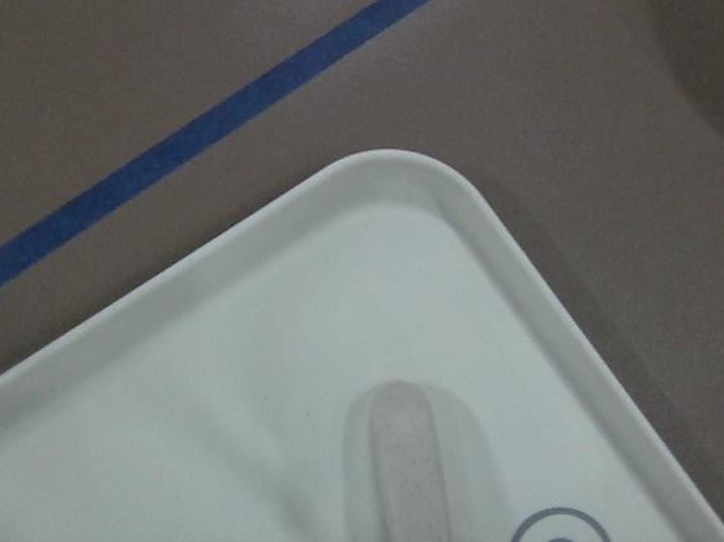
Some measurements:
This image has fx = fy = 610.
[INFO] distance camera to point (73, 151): 19 centimetres.
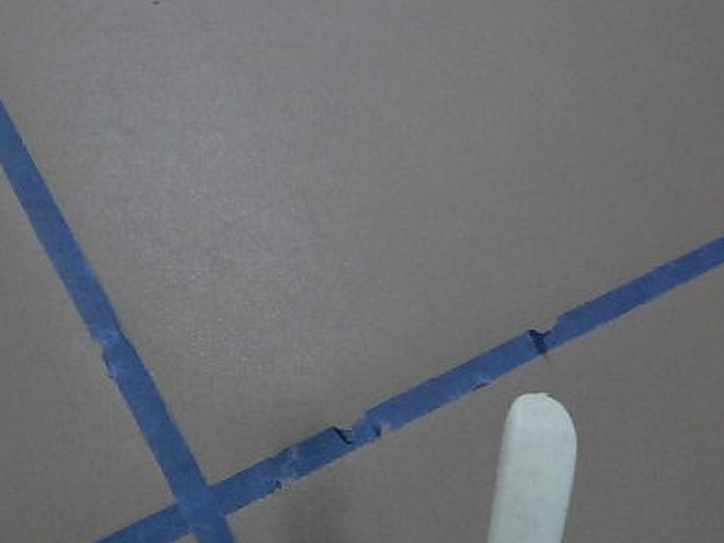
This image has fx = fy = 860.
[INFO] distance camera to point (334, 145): 32 centimetres.
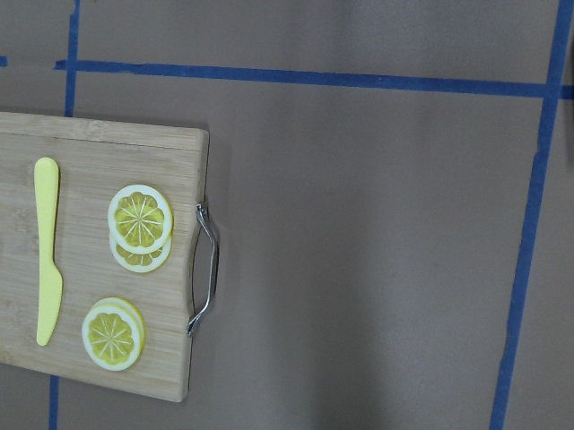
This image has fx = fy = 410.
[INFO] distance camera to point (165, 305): 36 centimetres.
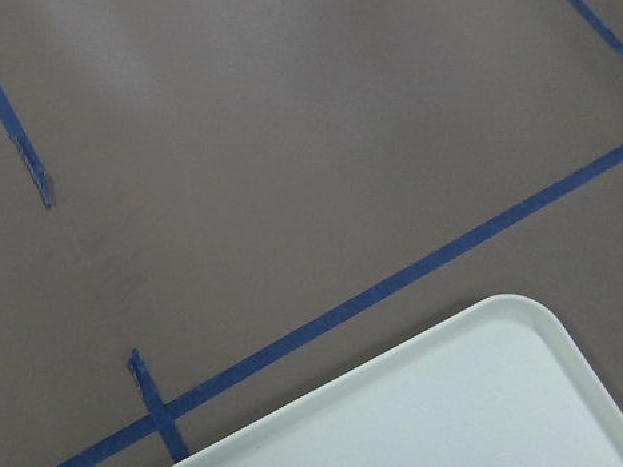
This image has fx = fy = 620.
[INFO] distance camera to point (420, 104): 43 centimetres.
